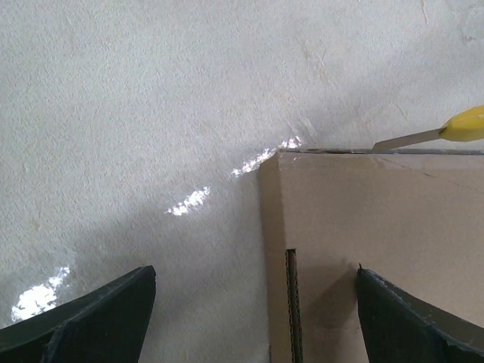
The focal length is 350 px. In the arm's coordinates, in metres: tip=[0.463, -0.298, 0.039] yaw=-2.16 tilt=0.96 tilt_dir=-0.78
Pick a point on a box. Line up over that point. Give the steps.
Box: pixel (412, 261)
Going straight down, the gripper lands at: (243, 273)
Error right in the image ≈ 0.073 m
Error up in the image ≈ 0.006 m
Image right, in the arm's axes = (cos(yaw), sin(yaw)) = (cos(-2.16), sin(-2.16)) = (-0.556, -0.831)
Image up, in the arm's axes = (-sin(yaw), cos(yaw)) = (0.831, -0.556)
Move = error right × image right + error up × image up = 0.073 × (-0.556, -0.831) + 0.006 × (0.831, -0.556) = (-0.036, -0.064) m
Target = tip + move = (0.463, -0.298) + (-0.036, -0.064) = (0.427, -0.362) m
Distance to move = √((-0.036)² + (-0.064)²) = 0.073 m
Lined up to begin with (within 0.02 m)? 0.073 ≥ 0.02, so no
